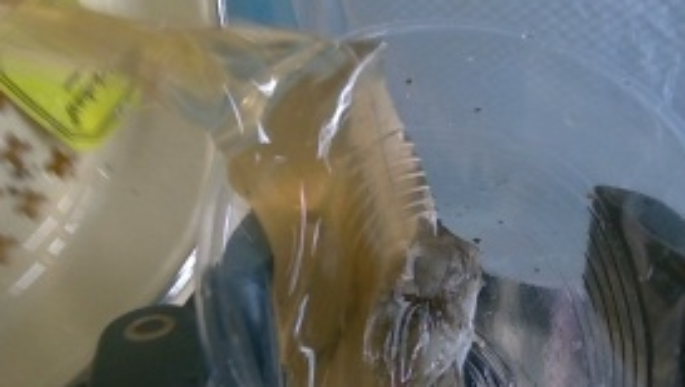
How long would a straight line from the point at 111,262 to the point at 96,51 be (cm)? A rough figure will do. 5 centimeters.
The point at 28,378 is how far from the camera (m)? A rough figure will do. 0.11 meters.
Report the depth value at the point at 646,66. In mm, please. 122 millimeters.
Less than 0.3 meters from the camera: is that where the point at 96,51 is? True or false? True.
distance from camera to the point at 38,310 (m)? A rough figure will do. 0.12 meters.
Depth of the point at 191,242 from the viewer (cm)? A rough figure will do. 14 centimeters.
